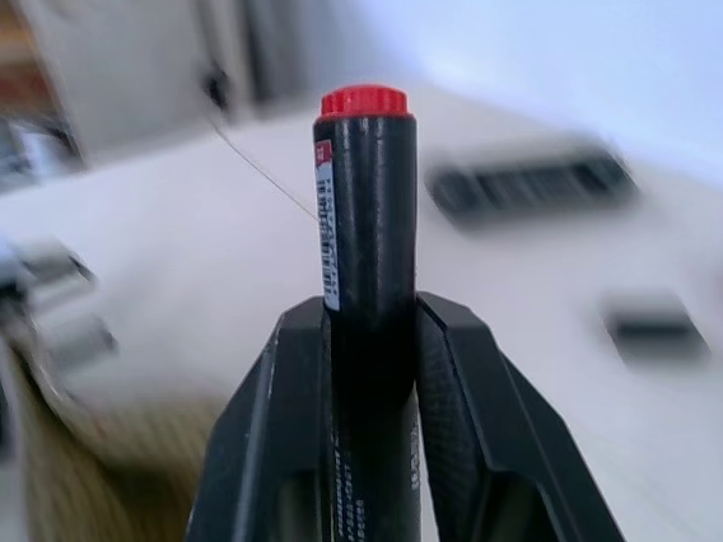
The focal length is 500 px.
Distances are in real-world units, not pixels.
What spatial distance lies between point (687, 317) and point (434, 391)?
378 millimetres

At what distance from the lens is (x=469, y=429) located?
0.06m

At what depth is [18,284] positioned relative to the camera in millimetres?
246

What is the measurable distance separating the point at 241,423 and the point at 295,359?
12 mm

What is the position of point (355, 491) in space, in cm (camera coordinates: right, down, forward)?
(-0.1, 4.1, 9.2)

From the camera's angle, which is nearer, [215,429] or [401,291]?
[215,429]

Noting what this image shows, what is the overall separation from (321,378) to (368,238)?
0.03 m

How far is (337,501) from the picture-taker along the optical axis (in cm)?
9.4

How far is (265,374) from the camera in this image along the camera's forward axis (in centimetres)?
6.9

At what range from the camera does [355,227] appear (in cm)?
8.5

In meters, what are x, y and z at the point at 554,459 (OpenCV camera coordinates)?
(0.023, 0.023, 0.061)

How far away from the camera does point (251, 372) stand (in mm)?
71

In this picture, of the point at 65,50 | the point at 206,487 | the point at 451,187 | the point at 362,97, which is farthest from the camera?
the point at 65,50

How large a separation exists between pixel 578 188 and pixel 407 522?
0.49 metres

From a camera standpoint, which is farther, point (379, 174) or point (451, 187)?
point (451, 187)

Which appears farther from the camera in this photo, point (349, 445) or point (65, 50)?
point (65, 50)

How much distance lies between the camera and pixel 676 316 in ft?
1.24

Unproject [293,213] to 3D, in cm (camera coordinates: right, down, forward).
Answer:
(-7.4, -6.2, 53.9)

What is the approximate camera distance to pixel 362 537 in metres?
0.10

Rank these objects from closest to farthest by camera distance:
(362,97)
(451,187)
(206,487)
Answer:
(206,487) → (362,97) → (451,187)

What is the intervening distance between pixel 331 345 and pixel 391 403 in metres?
0.01

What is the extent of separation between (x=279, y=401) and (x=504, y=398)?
0.03 metres

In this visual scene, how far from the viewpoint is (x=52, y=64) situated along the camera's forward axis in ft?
2.79
